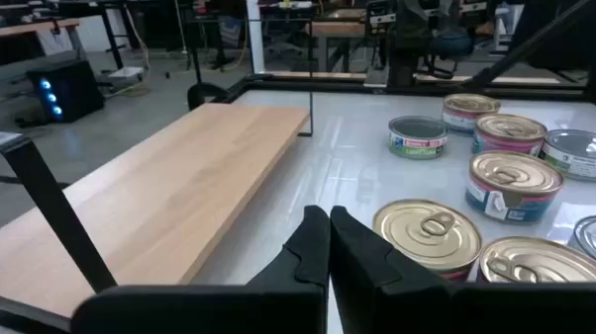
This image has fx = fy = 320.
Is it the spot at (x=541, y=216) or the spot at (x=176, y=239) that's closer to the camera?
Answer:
the spot at (x=176, y=239)
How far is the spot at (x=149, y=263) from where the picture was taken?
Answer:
approximately 8.5 inches
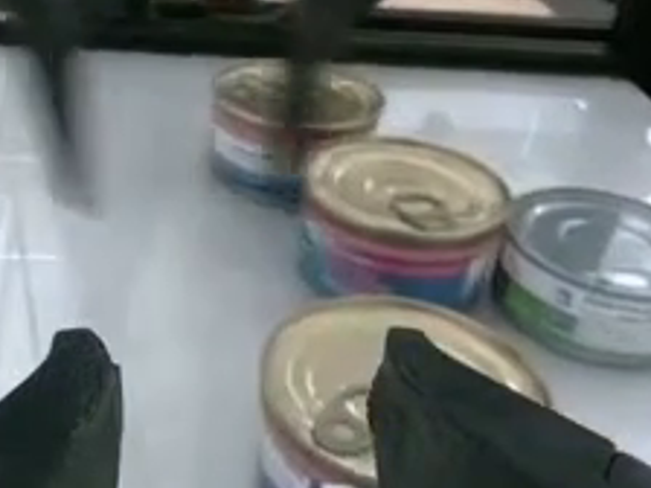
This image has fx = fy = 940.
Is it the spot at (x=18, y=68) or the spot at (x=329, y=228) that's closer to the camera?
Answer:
the spot at (x=329, y=228)
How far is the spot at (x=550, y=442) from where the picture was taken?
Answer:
approximately 3.2 inches
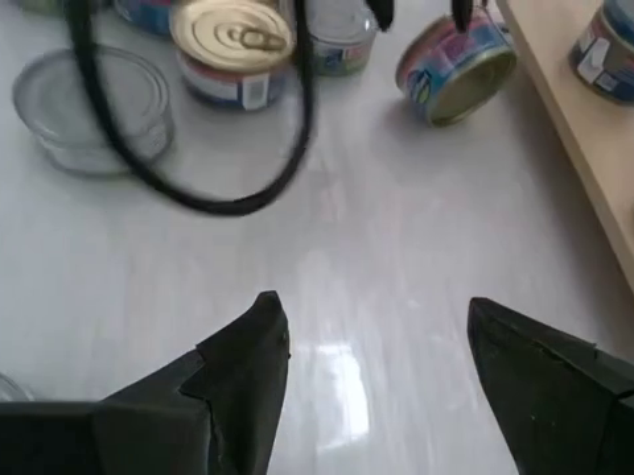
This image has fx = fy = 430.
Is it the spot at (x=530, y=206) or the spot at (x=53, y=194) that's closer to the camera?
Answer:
the spot at (x=53, y=194)
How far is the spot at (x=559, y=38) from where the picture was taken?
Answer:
approximately 14.7 inches
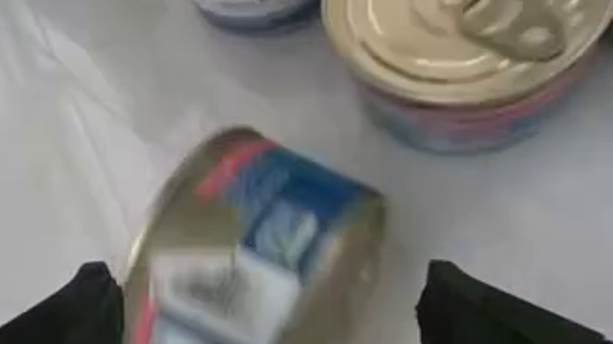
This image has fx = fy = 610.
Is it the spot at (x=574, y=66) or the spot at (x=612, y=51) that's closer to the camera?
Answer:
the spot at (x=574, y=66)
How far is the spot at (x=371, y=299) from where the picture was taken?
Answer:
approximately 8.1 inches
